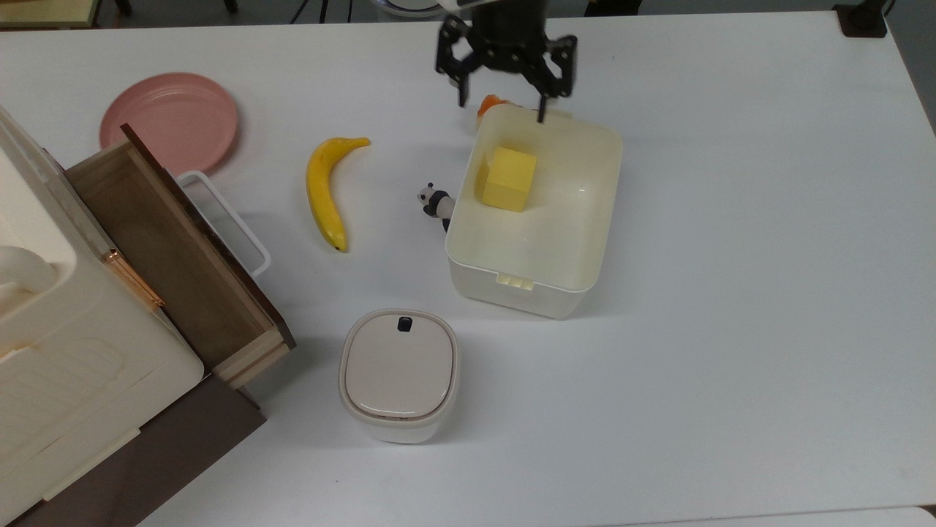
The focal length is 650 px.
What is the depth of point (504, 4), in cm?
59.6
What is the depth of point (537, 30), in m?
0.633
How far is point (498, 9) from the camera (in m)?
0.603
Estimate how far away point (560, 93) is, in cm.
69.1
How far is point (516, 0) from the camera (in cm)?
59.8
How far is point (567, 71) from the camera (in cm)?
66.6
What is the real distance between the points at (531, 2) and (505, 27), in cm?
3.3
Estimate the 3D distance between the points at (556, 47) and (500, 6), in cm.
8.3
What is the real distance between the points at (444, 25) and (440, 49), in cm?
2.8
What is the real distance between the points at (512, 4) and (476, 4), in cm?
4.0
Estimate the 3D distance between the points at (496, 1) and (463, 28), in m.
0.079
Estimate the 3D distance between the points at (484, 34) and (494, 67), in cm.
6.1
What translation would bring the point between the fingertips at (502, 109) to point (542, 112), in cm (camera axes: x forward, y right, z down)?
-2.7, 4.2, 1.0
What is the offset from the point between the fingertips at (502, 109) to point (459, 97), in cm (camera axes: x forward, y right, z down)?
-0.9, -4.9, -1.1
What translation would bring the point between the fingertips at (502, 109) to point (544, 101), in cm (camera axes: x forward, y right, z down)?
-4.0, 4.3, 0.1
